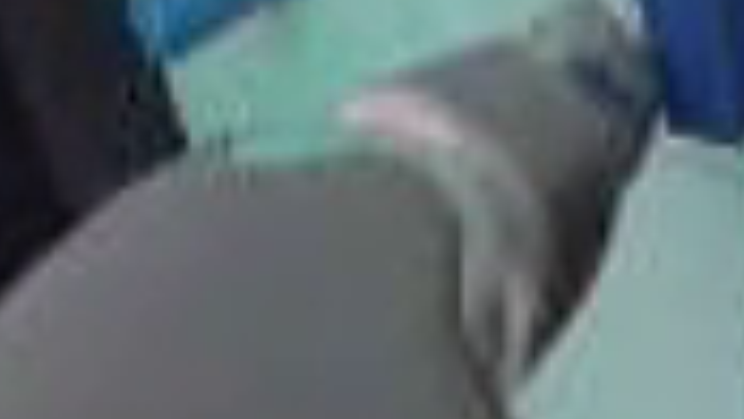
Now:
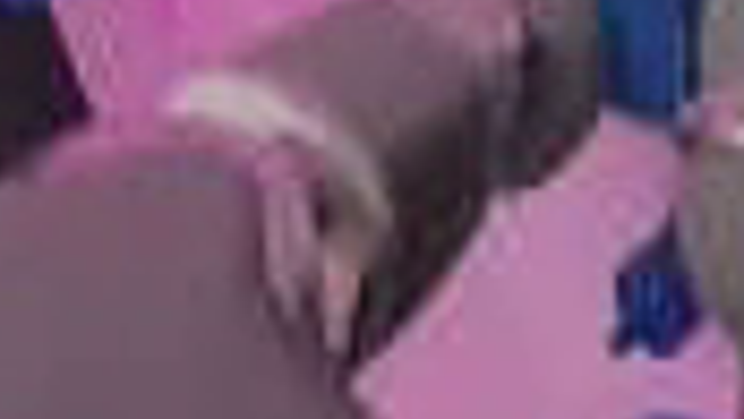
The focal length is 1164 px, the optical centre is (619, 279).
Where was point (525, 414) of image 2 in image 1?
out of view
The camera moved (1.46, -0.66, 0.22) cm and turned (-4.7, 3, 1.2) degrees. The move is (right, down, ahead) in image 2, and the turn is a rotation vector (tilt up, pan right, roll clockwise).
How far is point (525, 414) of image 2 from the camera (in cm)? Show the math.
Same point in image 1: out of view, so can't triangulate
Estimated depth ≈ 24.3 cm
